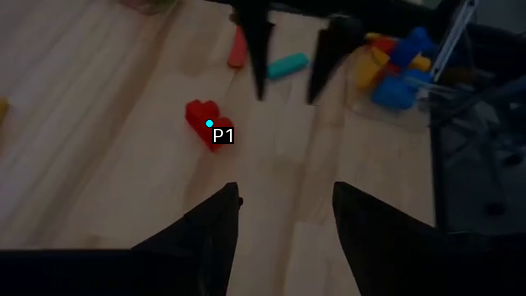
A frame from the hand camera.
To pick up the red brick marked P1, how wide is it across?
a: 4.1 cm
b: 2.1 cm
a: 4.1 cm
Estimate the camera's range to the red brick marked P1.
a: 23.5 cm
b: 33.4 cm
b: 33.4 cm
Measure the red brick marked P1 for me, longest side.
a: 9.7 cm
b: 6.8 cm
b: 6.8 cm
